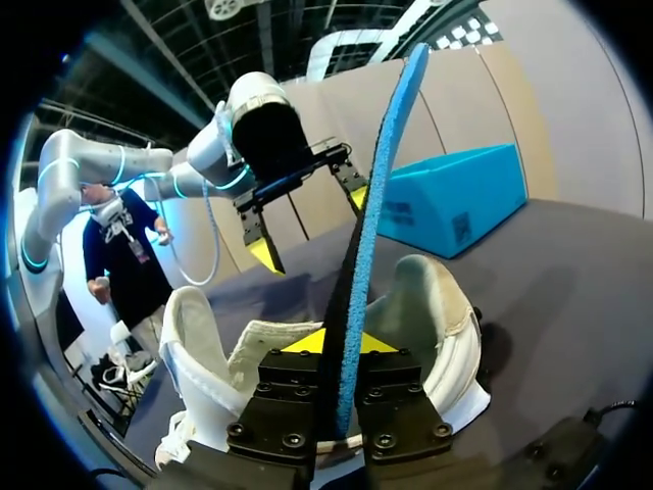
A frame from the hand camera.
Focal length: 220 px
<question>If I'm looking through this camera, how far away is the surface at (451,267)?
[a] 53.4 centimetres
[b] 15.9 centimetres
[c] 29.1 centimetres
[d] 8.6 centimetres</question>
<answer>c</answer>
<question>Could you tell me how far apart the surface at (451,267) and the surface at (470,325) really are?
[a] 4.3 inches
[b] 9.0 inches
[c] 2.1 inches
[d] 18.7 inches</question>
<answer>b</answer>
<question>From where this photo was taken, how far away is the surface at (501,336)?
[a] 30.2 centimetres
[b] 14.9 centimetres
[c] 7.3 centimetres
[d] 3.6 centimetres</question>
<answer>b</answer>
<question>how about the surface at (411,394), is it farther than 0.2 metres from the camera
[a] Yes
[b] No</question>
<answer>b</answer>
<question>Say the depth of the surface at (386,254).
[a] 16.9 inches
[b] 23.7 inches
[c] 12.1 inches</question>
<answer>a</answer>
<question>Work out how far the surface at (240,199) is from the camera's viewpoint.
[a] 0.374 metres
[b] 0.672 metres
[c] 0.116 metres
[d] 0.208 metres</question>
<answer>d</answer>
